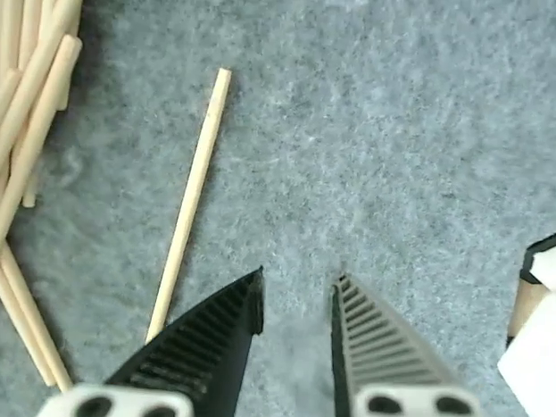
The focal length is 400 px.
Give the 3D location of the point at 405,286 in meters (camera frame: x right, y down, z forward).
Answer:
(0.057, 0.034, 0.179)

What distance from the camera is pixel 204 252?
0.563 feet

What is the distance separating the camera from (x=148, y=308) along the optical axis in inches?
7.22

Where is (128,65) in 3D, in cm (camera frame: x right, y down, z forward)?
(-5.2, -5.0, 14.1)

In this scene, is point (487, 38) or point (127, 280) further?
point (127, 280)

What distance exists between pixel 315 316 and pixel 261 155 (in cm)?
8.0

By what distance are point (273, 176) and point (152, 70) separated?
57 millimetres

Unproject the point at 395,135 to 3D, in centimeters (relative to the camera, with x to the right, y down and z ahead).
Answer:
(4.4, -2.7, 15.1)

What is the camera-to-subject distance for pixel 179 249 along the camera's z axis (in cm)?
16.8

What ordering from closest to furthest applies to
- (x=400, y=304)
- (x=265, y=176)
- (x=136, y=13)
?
(x=136, y=13)
(x=265, y=176)
(x=400, y=304)

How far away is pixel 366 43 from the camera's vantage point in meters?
0.14

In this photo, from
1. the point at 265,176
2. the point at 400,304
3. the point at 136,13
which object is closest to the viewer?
the point at 136,13

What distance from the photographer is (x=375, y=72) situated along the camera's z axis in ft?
0.47

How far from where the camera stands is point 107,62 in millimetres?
141

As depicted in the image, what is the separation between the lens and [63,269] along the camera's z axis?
175 millimetres

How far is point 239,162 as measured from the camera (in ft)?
0.51

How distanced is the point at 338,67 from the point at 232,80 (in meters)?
0.04

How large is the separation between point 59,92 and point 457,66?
0.14m

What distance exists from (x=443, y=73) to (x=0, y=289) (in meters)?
0.20

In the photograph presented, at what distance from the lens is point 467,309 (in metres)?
0.18

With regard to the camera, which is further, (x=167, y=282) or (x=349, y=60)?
(x=167, y=282)

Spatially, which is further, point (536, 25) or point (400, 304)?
point (400, 304)

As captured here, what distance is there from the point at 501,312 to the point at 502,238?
1.49 inches
